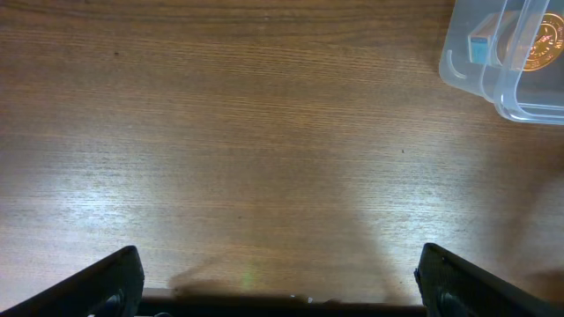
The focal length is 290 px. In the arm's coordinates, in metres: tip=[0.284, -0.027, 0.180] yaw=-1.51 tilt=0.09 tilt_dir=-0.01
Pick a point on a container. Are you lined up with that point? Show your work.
Container: at (502, 60)
Where the gripper would land: (281, 122)
Gap right in the picture: about 0.128 m
Gap up in the picture: about 0.061 m
Picture right, in the arm's axes = (cos(yaw), sin(yaw)) = (cos(-1.51), sin(-1.51)) = (0.061, -0.998)
Picture up, in the arm's axes = (-sin(yaw), cos(yaw)) = (0.998, 0.061)
Move = gap right * picture right + gap up * picture up = 0.128 * (0.061, -0.998) + 0.061 * (0.998, 0.061) = (0.069, -0.124) m
Target = tip + move = (0.284, -0.027) + (0.069, -0.124) = (0.353, -0.151) m
Distance to move = sqrt(0.069^2 + (-0.124)^2) = 0.142 m
Lined up (within 0.02 m)? 0.142 >= 0.02, so no
